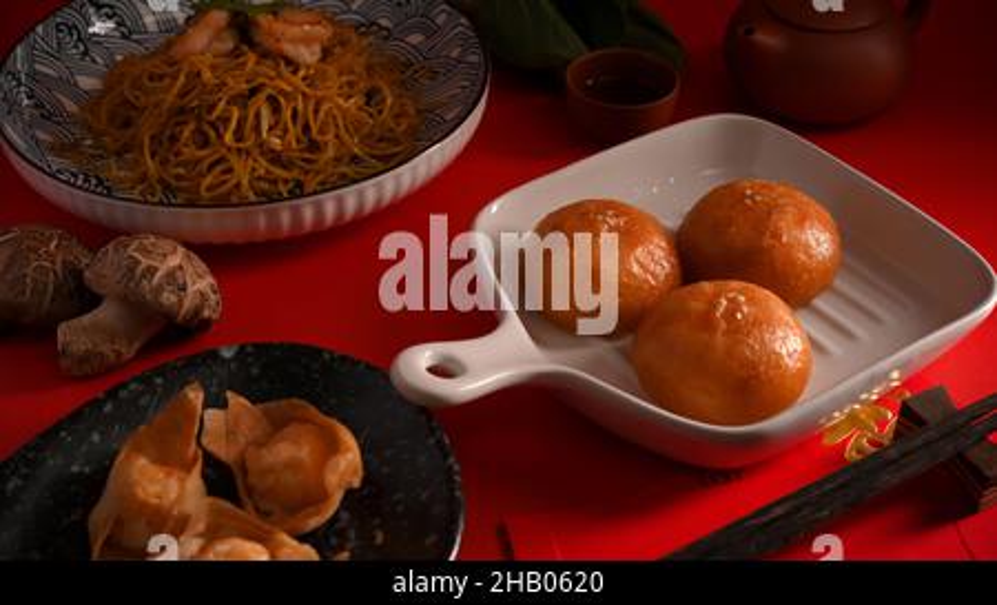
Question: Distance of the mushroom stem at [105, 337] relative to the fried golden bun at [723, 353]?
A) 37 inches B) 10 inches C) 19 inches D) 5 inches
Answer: B

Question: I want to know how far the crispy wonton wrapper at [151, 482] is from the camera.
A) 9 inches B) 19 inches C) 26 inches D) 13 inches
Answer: C

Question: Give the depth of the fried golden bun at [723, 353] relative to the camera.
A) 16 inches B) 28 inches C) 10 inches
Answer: B

